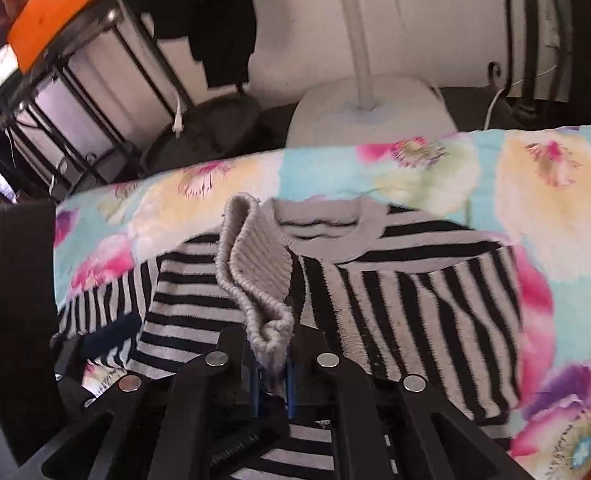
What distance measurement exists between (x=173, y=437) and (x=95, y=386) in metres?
0.371

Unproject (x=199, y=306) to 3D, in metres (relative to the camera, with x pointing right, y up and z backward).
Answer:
(-0.110, -0.077, -0.304)

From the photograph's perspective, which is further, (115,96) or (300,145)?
(115,96)

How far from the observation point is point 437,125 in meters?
0.469

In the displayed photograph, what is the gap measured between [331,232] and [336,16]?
1.858 feet

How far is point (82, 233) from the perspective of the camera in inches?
17.70

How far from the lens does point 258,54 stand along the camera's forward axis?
0.626 m

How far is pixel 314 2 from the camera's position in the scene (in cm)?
48.7

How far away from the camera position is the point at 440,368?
20.0cm

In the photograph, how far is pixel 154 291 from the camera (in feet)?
1.068

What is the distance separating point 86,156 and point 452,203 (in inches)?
50.27

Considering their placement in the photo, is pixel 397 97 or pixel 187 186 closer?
pixel 187 186

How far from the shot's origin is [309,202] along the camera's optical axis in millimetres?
338

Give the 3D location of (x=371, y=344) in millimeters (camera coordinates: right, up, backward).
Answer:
(68, -91, -227)

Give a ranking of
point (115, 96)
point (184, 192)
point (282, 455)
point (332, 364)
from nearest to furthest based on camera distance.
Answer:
point (332, 364) → point (282, 455) → point (184, 192) → point (115, 96)

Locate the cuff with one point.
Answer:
[256, 279]

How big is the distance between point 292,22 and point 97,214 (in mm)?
637

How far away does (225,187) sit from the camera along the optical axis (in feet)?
1.262
